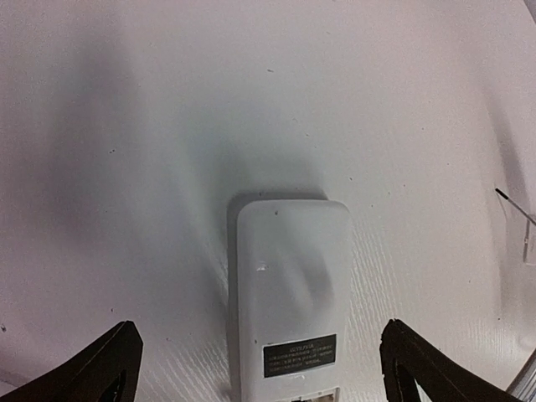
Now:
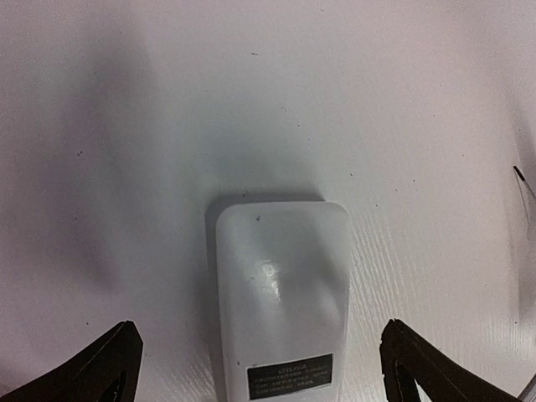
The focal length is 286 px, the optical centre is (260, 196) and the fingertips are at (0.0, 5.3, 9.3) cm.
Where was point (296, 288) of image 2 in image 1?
[306, 275]
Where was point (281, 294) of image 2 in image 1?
[294, 279]
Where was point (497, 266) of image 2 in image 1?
[482, 267]
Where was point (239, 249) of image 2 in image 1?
[259, 239]
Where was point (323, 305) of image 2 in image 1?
[328, 290]
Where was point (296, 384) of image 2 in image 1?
[304, 363]
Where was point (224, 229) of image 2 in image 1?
[245, 223]
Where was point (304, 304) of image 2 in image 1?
[312, 289]
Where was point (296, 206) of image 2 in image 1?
[306, 203]
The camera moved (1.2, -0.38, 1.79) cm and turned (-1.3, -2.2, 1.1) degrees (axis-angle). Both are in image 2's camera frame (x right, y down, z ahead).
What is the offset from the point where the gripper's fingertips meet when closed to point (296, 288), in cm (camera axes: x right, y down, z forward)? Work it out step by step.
In image 1: (306, 275)
Lens distortion: small
Without the rotation = (306, 275) rotated by (1.3, 2.2, -1.1) degrees = (318, 268)
Disparity in x = 318 - 296 = 22 px
Pixels from centre = 318 - 260 = 58 px
Depth = (focal length × move right - pixels from centre × move ahead) / disparity = (286 × 1.2 - 58 × 1.79) / 22 = (343.2 - 103.82) / 22 = 239.38 / 22 = 10.9 cm
Right of the camera ≈ 1.4 cm
Down from the camera ≈ 3.7 cm
From the fingertips = (right, down, depth) - fingertips = (1.4, 3.7, 10.9) - (0.0, 5.3, 9.3) = (1.4, -1.6, 1.6) cm
Between the fingers? no
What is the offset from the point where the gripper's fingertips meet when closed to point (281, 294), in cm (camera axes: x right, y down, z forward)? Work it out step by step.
In image 1: (294, 279)
Lens distortion: small
Without the rotation = (294, 279) rotated by (1.3, 2.2, -1.1) degrees = (306, 272)
Disparity in x = 306 - 281 = 25 px
Pixels from centre = 306 - 260 = 46 px
Depth = (focal length × move right - pixels from centre × move ahead) / disparity = (286 × 1.2 - 46 × 1.79) / 25 = (343.2 - 82.34) / 25 = 260.86 / 25 = 10.4 cm
Right of the camera = (x - centre x) × depth / focal length = (281 - 260) × 10.4 / 286 = 0.8 cm
Down from the camera = (y - centre y) × depth / focal length = (294 - 196) × 10.4 / 286 = 3.6 cm
From the fingertips = (right, down, depth) - fingertips = (0.8, 3.6, 10.4) - (0.0, 5.3, 9.3) = (0.8, -1.7, 1.1) cm
Between the fingers? no
